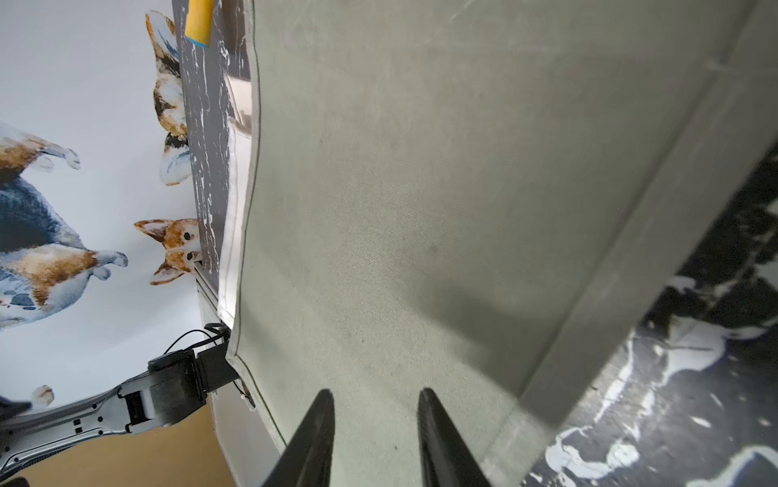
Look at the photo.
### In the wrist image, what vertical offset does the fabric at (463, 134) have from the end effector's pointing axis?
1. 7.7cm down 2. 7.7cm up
2

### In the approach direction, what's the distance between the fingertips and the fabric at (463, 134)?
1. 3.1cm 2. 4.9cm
2

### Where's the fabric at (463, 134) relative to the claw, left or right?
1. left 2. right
2

